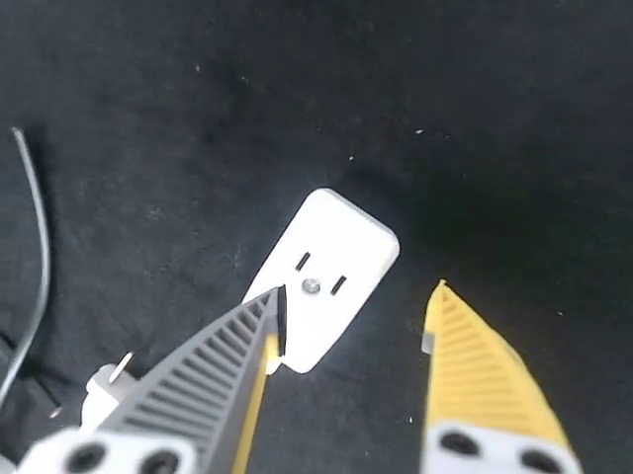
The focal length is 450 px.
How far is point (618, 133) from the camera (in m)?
0.126
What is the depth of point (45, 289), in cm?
16.8
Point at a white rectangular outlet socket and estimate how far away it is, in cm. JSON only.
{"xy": [334, 247], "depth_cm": 12.7}
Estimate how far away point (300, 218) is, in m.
0.129
